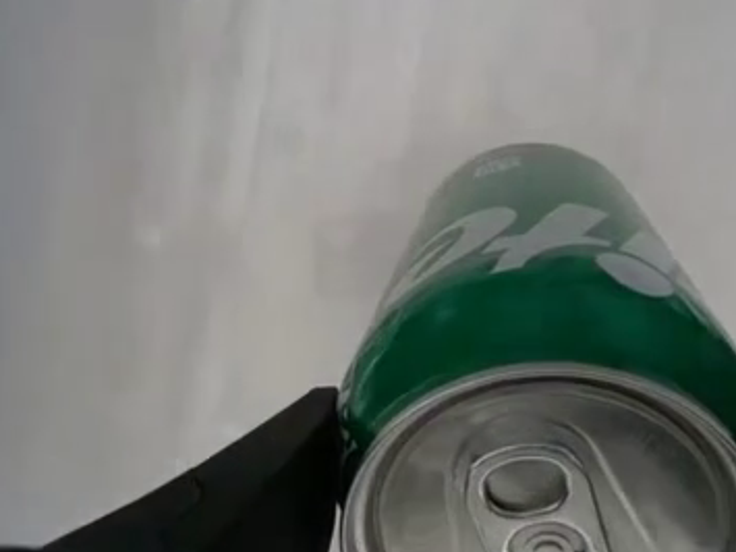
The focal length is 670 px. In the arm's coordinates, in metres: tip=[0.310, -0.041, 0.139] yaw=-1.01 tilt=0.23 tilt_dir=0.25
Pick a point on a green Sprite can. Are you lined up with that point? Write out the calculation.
Green Sprite can: at (554, 532)
Spot straight below the gripper: (509, 425)
Gap right in the picture ≈ 0.002 m
Gap up in the picture ≈ -0.007 m
Picture right, in the arm's axes = (cos(yaw), sin(yaw)) = (cos(-1.01), sin(-1.01)) = (0.532, -0.847)
Picture up, in the arm's axes = (-sin(yaw), cos(yaw)) = (0.847, 0.532)
Move = gap right × picture right + gap up × picture up = 0.002 × (0.532, -0.847) + (-0.007) × (0.847, 0.532) = (-0.005, -0.005) m
Goal = tip + move = (0.310, -0.041) + (-0.005, -0.005) = (0.305, -0.046) m
Length of the move = √((-0.005)² + (-0.005)²) = 0.007 m
Lined up (within 0.02 m)? 0.007 < 0.02, so yes
